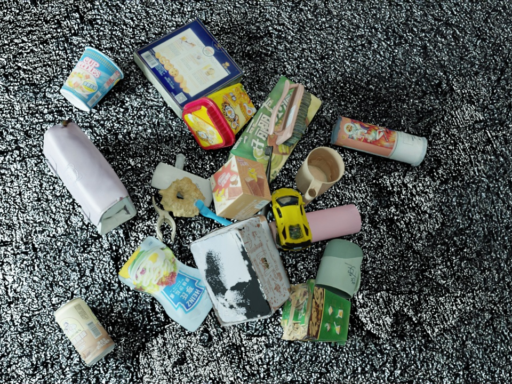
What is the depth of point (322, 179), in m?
1.028
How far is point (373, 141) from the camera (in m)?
1.120
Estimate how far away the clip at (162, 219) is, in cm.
101.5
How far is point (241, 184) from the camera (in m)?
0.970
